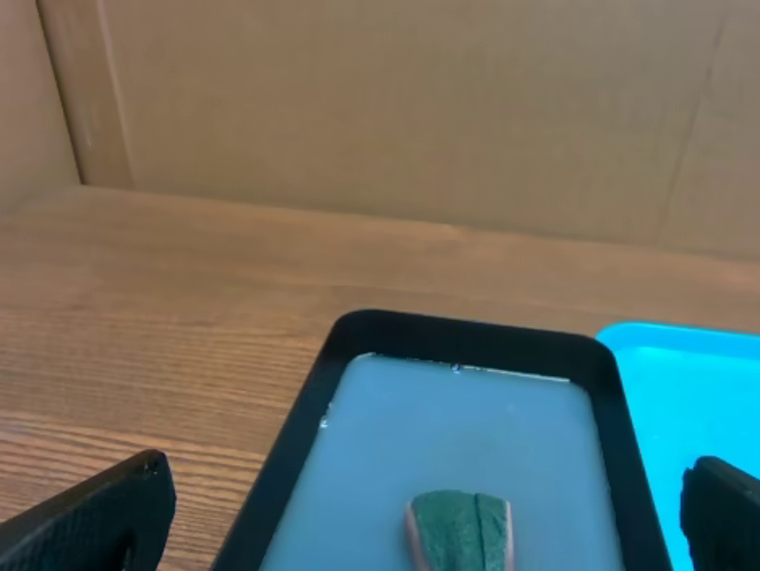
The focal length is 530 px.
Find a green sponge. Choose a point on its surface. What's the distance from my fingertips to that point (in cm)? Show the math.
Where the fingertips would meet: pixel (425, 480), depth ≈ 9.5 cm
Green sponge: pixel (457, 521), depth ≈ 24.5 cm
Forward = object depth − fingertip depth = 24.5 − 9.5 = 15.0 cm
Right of the fingertips ≈ 1.4 cm
Down from the fingertips ≈ 7.2 cm
Distance = √(forward² + right² + down²) = √(15.0² + 1.4² + 7.2²) = 16.7 cm
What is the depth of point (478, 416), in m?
0.34
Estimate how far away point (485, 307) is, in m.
0.47
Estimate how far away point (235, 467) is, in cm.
29.8
